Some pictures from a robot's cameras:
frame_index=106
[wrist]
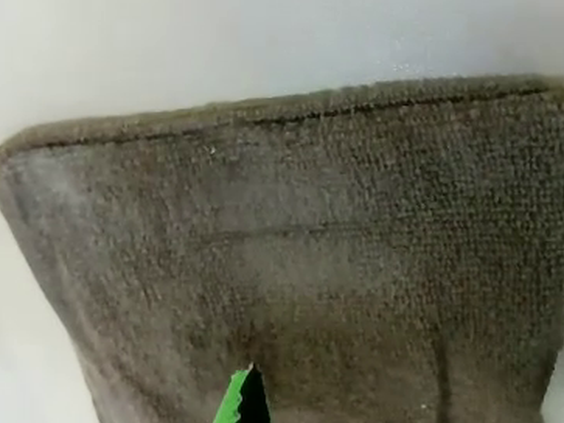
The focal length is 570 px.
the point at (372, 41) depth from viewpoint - 4.7 inches
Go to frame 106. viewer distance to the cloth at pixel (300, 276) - 5.5 inches
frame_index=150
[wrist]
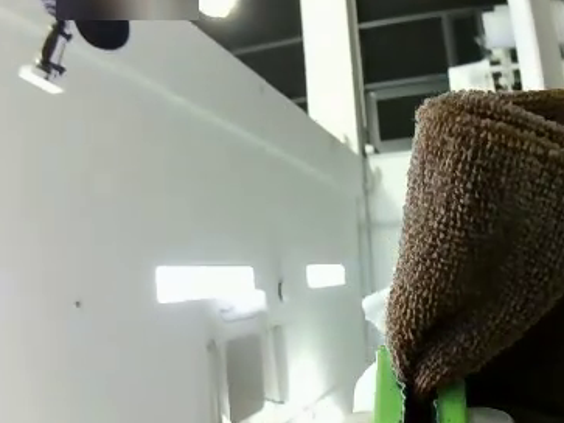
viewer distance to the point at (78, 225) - 86.0 inches
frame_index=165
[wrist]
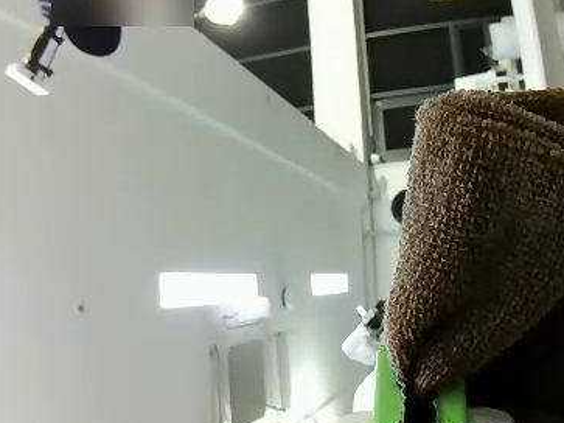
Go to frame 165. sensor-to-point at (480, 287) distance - 4.4 inches
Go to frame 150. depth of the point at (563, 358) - 4.9 inches
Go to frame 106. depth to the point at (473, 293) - 5.0 inches
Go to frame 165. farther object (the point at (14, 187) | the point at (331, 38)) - the point at (331, 38)
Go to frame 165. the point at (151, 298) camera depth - 101.3 inches
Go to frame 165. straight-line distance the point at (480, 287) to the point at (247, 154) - 141.9 inches
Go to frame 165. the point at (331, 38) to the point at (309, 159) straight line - 71.3 inches
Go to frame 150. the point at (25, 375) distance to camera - 71.2 inches
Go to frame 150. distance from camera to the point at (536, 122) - 4.2 inches
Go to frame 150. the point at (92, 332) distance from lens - 85.7 inches
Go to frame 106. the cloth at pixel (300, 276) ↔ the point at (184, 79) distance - 2.2 inches
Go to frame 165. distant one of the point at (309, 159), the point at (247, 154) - the point at (309, 159)
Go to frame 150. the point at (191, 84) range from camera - 124.4 inches
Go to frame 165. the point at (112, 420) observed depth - 86.5 inches
